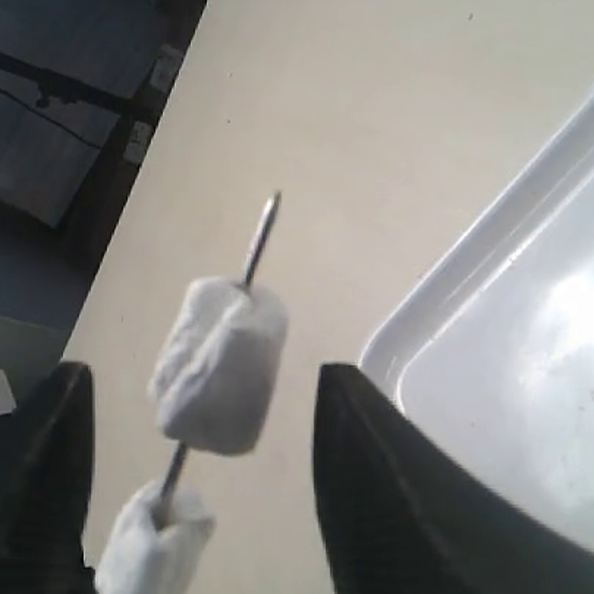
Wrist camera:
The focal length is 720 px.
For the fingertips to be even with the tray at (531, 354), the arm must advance 10 cm.
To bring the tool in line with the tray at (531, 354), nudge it right.
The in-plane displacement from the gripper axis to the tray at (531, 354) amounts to 11 cm right and 5 cm down.
